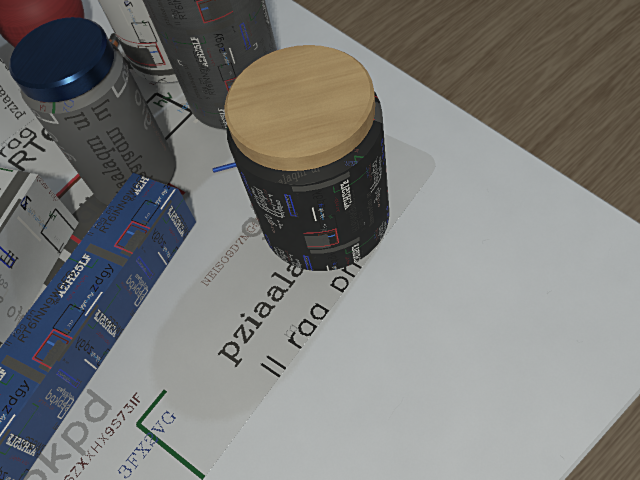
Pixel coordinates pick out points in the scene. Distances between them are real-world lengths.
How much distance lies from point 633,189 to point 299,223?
4.160ft

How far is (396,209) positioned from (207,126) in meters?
0.172

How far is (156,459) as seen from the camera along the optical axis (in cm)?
37.5

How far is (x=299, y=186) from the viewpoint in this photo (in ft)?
1.113

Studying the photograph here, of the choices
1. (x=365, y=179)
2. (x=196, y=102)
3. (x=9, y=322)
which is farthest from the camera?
(x=196, y=102)

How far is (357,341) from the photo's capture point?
397mm

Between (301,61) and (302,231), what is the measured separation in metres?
0.097

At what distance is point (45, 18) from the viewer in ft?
1.742

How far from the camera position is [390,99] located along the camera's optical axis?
0.498m

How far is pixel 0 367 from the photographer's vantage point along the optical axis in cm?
37.2

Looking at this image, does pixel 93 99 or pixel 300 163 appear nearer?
pixel 300 163

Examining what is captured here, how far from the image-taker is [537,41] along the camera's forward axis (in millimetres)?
1690

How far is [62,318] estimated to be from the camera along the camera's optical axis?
15.11 inches

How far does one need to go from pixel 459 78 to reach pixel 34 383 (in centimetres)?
148.5

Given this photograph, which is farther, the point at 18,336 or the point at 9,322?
the point at 9,322

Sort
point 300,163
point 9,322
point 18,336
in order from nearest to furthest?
point 300,163 → point 18,336 → point 9,322

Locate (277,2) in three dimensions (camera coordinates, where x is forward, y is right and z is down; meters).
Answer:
(0.578, -0.039, -0.216)

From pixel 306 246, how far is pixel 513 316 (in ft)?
0.442

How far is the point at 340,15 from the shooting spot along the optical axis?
1848 mm

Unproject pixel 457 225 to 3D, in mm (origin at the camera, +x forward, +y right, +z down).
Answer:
(431, 93, -10)

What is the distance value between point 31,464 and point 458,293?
0.280 metres

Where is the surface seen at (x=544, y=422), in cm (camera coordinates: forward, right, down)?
(35.7, 12.6, 10.2)
